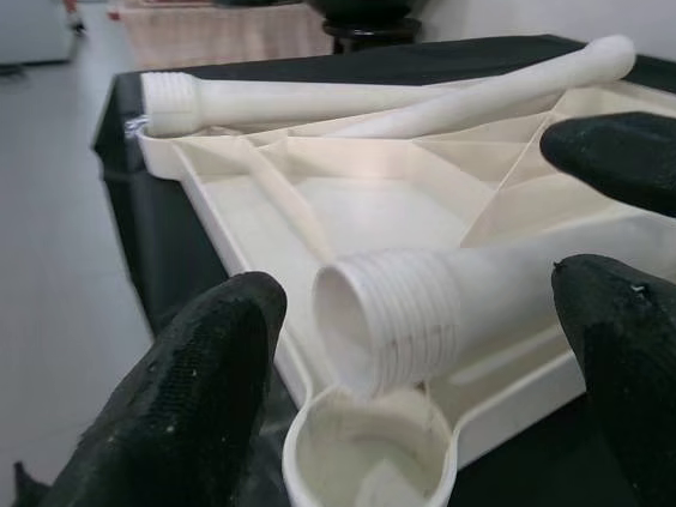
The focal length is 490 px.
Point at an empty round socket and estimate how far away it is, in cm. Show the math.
Pixel: (366, 468)
Endpoints: (284, 452), (456, 452)
Apparent size = 456 - 284 = 172 px
Actual size ~ 5.5 cm
Distance = focal length * actual size / apparent size = 490 * 5.5 / 172 = 15.7 cm
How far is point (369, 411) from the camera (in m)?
0.174
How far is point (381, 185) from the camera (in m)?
0.382
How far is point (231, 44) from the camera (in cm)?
126.8
